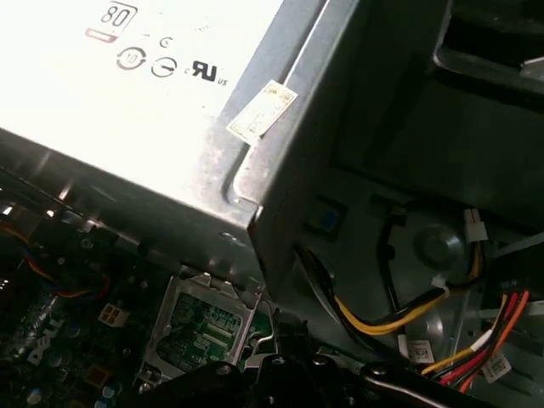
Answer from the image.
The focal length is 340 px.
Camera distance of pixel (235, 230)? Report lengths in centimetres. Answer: 6.4
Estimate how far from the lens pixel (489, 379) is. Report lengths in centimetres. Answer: 15.3
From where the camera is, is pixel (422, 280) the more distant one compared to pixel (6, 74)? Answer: yes
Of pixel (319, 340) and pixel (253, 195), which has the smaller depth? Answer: pixel (253, 195)
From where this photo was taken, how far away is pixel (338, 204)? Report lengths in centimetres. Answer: 22.1
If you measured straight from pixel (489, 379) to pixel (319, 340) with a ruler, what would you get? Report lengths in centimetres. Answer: 8.3
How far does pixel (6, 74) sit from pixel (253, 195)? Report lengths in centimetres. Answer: 6.3
